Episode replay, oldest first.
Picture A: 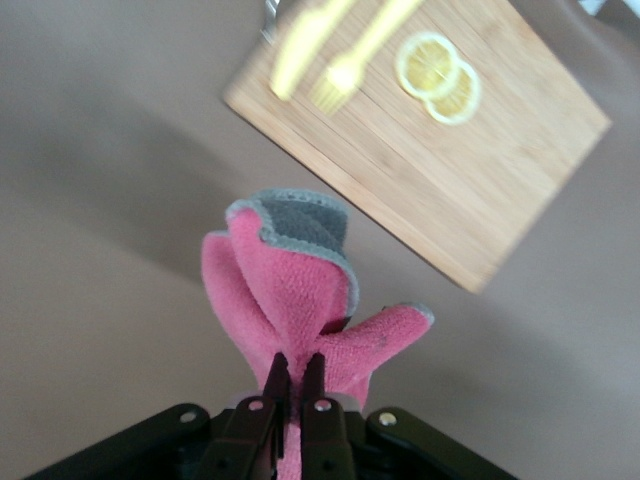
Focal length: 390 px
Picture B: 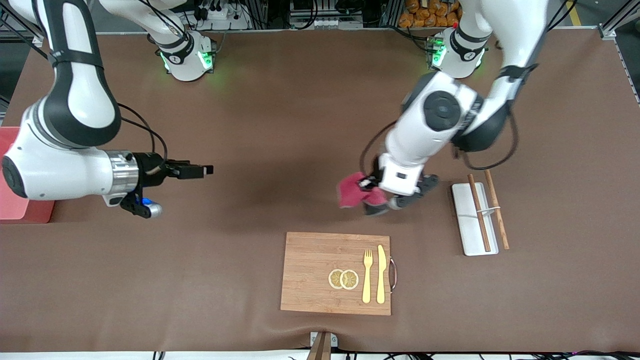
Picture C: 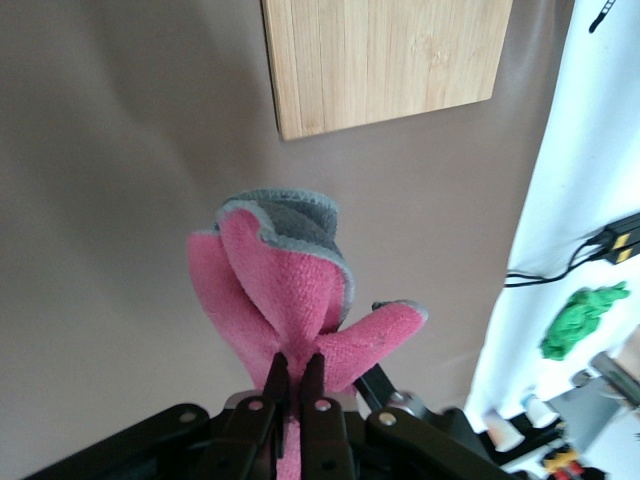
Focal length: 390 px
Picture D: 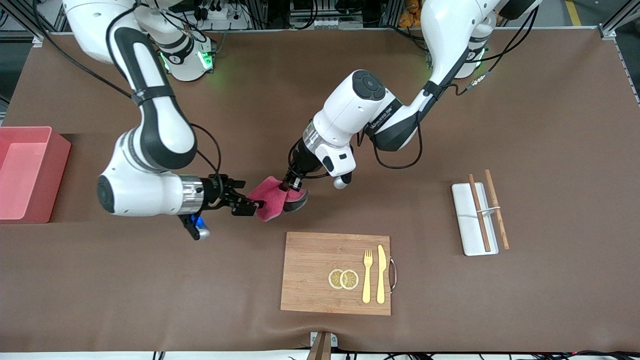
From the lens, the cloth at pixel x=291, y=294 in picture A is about 6.2 inches away.
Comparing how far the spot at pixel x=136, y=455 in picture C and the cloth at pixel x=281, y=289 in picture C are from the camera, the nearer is the spot at pixel x=136, y=455 in picture C.
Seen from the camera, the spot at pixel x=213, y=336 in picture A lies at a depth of 15.7 inches.
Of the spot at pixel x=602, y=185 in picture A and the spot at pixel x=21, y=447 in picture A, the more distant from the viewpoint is the spot at pixel x=602, y=185 in picture A.
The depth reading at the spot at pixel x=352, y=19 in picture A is 13.3 inches.
